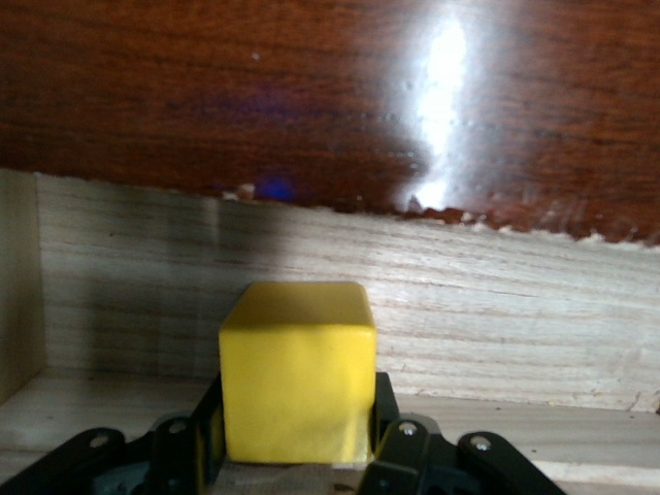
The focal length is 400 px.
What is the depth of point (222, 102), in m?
0.073
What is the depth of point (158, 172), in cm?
7.5
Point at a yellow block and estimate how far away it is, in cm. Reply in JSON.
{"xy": [296, 339], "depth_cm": 12.5}
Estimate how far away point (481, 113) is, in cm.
7.7
